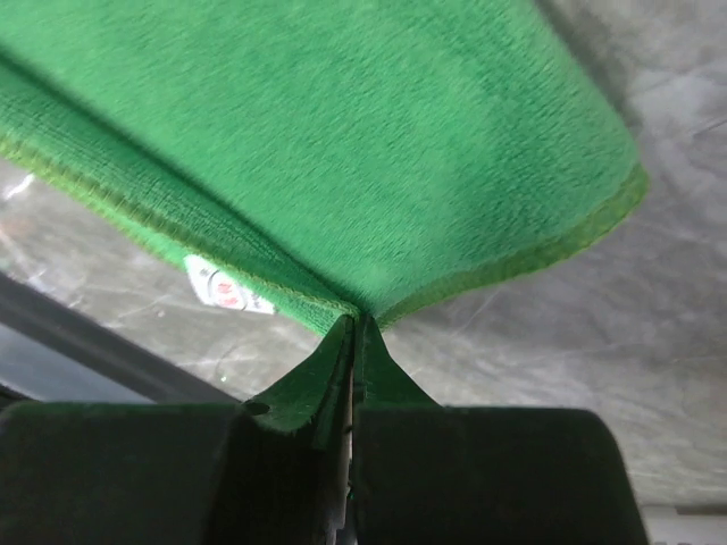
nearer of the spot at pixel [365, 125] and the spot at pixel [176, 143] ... spot at pixel [365, 125]
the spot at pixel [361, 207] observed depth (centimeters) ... 11.9
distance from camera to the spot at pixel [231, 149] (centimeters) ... 11.9
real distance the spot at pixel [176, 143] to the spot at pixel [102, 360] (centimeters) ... 28.0
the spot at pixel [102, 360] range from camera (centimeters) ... 33.6
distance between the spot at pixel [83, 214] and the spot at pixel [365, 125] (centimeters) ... 14.1
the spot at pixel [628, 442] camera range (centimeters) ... 17.1
